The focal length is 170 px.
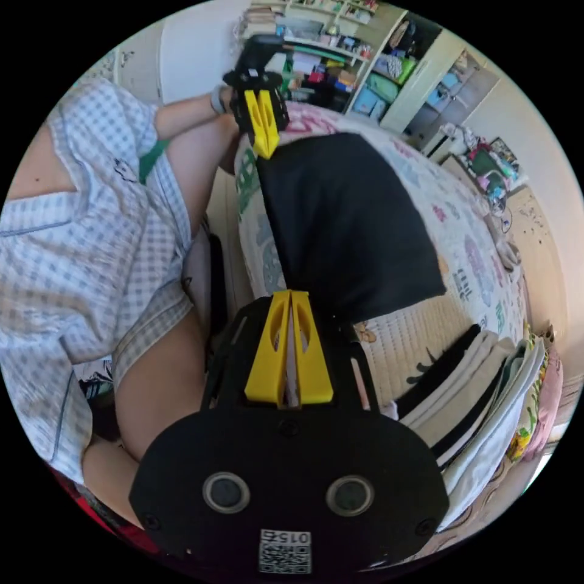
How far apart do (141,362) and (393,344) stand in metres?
0.37

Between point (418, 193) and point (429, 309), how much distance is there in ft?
1.06

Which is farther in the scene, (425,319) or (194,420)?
(425,319)

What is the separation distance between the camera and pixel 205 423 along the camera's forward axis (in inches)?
1.69

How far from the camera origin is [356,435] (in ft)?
0.13

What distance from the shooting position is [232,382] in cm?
6.2

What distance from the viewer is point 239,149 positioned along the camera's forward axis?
354 millimetres

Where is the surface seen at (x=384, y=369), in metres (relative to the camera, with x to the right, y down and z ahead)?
(0.121, 0.095, 0.187)

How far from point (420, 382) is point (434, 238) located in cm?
30.2

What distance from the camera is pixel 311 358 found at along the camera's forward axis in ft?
0.23

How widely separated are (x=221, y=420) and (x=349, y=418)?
0.04m

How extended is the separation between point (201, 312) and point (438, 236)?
664 mm

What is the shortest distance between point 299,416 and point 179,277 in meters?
0.45

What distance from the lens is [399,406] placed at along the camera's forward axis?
16.7 cm

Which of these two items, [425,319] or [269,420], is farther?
[425,319]

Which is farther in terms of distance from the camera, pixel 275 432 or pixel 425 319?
pixel 425 319

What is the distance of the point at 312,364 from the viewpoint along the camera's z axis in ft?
0.23

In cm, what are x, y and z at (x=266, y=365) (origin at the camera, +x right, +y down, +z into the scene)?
(-1.0, 3.0, 6.9)

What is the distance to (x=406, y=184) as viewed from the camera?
327mm

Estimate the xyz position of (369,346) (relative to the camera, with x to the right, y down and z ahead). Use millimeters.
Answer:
(98, 63, 191)

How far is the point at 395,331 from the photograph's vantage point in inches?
8.02
